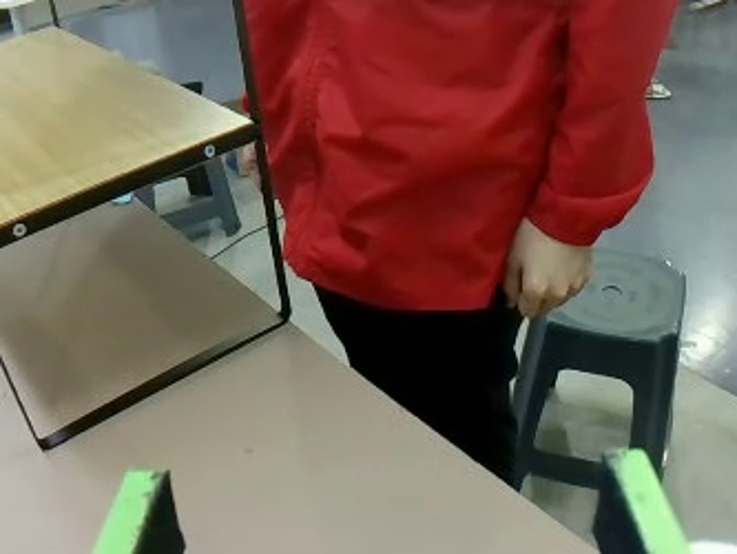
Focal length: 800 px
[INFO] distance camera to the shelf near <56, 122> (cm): 53.2
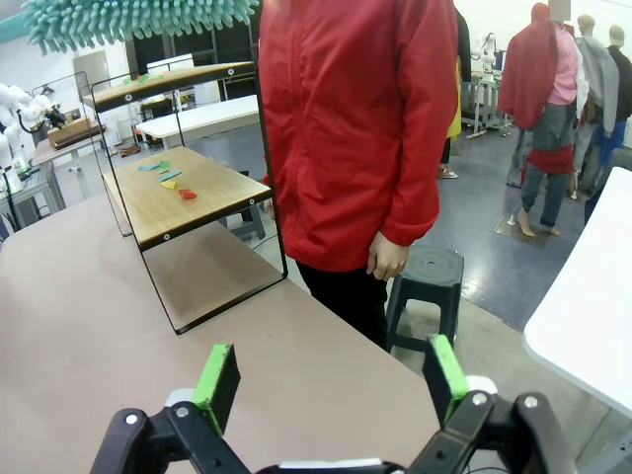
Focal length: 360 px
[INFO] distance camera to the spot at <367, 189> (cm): 61.1
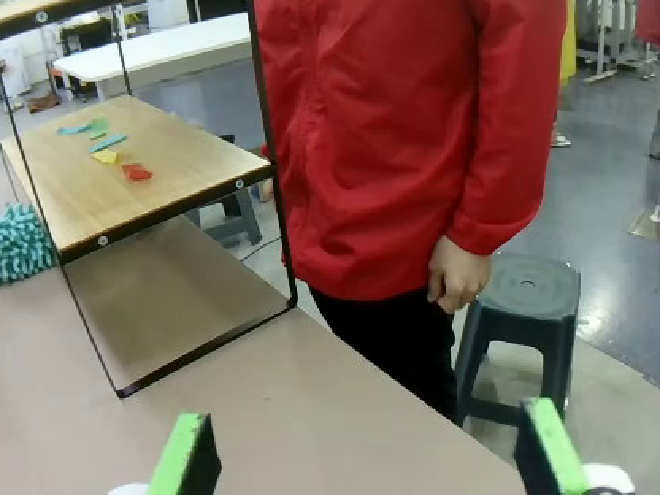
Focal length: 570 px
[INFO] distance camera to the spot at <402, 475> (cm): 40.4
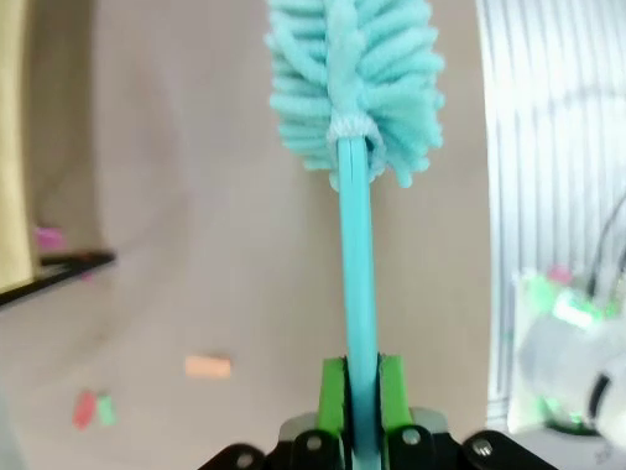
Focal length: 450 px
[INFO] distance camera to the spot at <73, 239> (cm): 43.7
